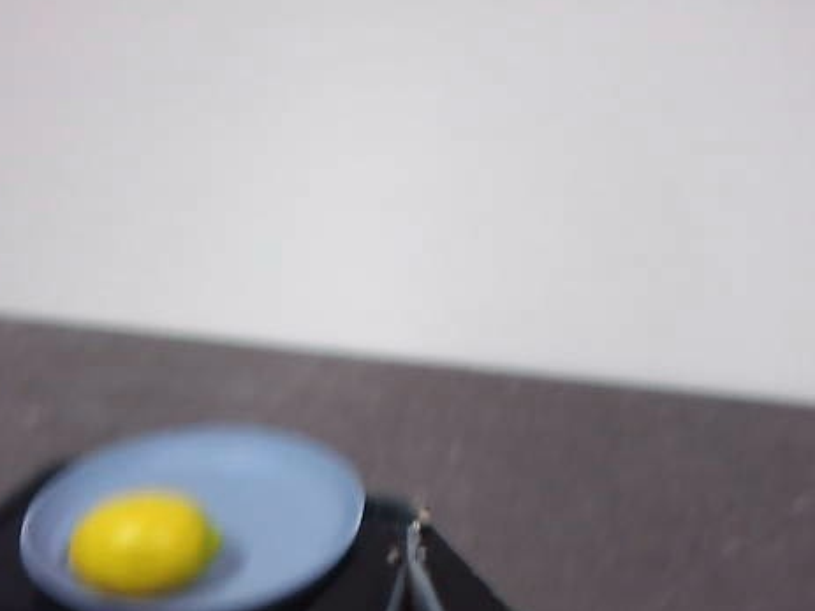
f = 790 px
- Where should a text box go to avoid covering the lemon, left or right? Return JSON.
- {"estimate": "right"}
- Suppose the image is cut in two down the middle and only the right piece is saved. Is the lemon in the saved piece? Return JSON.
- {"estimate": "no"}
